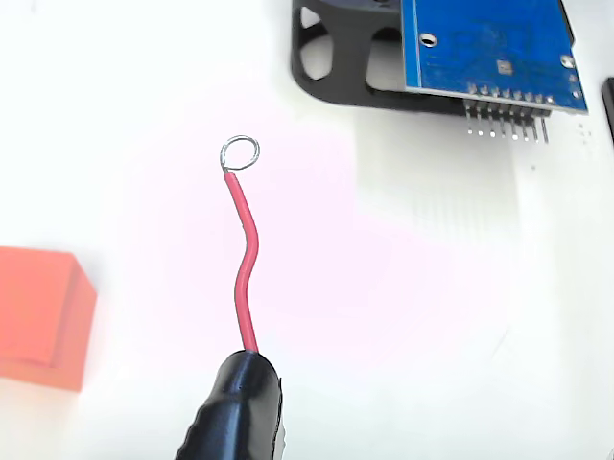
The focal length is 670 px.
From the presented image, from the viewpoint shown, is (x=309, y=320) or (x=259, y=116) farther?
(x=259, y=116)

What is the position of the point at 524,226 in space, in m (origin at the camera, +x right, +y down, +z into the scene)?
(0.101, -0.003, 0.324)

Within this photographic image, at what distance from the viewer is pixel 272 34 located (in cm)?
38.5

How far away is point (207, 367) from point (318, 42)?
0.204m

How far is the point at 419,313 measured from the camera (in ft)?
0.984

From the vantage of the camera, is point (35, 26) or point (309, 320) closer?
point (309, 320)

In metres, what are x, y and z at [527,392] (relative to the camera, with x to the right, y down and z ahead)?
(0.092, 0.073, 0.280)

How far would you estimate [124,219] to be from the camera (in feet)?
1.050

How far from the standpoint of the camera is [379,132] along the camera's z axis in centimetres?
35.1

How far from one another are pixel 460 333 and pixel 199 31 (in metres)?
0.238

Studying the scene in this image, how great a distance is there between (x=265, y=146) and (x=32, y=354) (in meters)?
0.167

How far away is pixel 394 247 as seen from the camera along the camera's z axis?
1.039ft

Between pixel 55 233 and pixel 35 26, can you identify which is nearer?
pixel 55 233

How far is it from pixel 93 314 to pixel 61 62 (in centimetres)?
17.5

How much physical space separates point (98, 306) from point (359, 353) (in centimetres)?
12.4

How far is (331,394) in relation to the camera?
279mm

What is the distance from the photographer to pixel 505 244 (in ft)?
1.047

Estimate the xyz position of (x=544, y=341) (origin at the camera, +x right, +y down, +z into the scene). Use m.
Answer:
(0.103, 0.052, 0.293)

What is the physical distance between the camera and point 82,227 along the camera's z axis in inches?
12.48

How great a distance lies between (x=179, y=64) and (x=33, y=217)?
4.95 inches

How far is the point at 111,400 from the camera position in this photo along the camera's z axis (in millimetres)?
273
